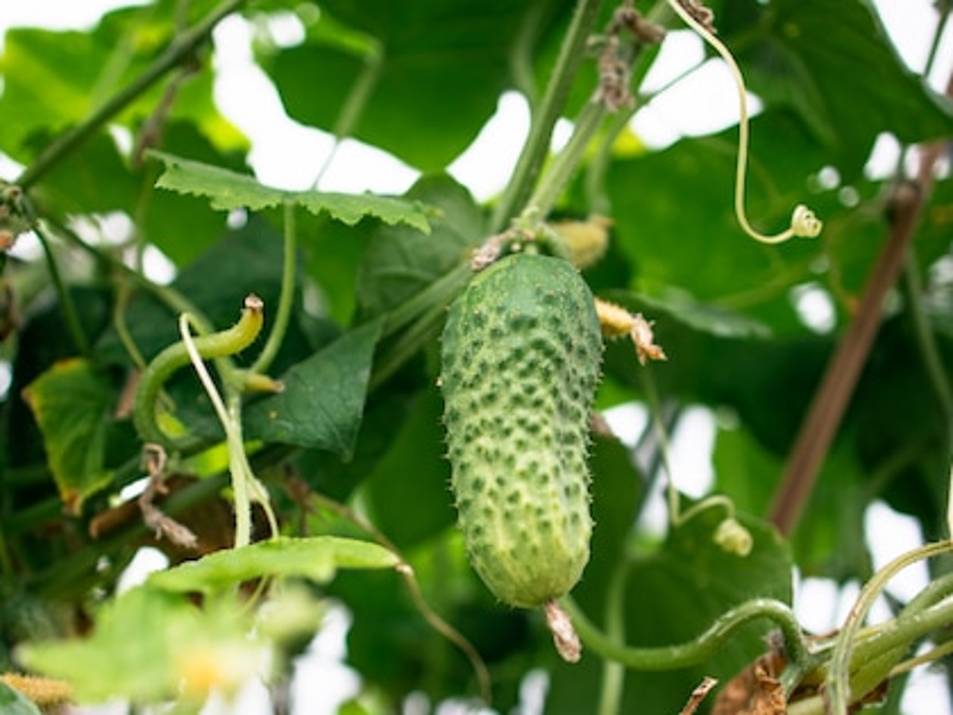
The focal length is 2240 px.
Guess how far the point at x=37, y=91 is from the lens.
around 101.7 centimeters
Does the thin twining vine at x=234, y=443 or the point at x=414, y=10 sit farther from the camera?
the point at x=414, y=10
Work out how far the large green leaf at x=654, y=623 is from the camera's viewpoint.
around 84.9 centimeters
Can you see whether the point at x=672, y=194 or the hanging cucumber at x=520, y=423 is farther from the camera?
the point at x=672, y=194
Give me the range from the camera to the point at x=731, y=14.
around 82.9 centimeters
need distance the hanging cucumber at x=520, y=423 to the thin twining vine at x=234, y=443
around 8.8 centimeters
